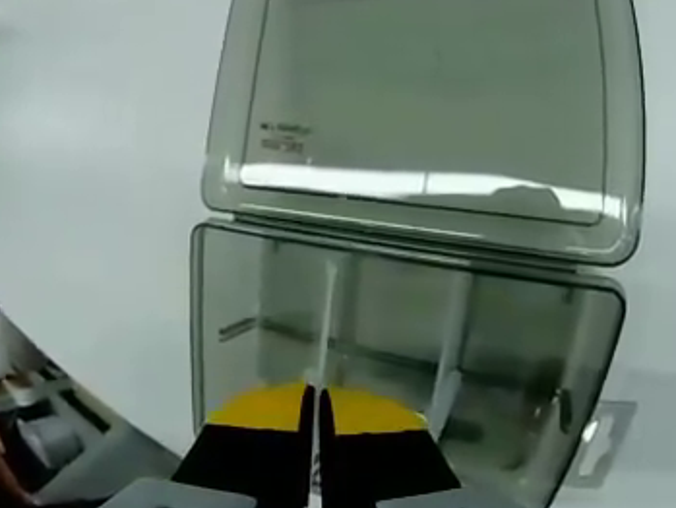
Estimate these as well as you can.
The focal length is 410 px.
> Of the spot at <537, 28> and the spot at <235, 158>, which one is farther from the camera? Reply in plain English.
Out of the spot at <235, 158> and the spot at <537, 28>, the one further from the camera is the spot at <235, 158>.
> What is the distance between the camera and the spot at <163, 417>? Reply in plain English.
By my estimate, the spot at <163, 417> is 11 inches from the camera.
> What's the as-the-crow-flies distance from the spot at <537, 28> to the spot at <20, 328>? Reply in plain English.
As the crow flies, the spot at <537, 28> to the spot at <20, 328> is 23 inches.
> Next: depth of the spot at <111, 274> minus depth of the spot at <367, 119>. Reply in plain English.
The depth gap between the spot at <367, 119> and the farther spot at <111, 274> is 5 inches.
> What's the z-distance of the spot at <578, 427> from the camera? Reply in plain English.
From the lens, the spot at <578, 427> is about 4 inches away.
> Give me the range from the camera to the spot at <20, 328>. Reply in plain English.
The camera sees the spot at <20, 328> at a depth of 16 inches.
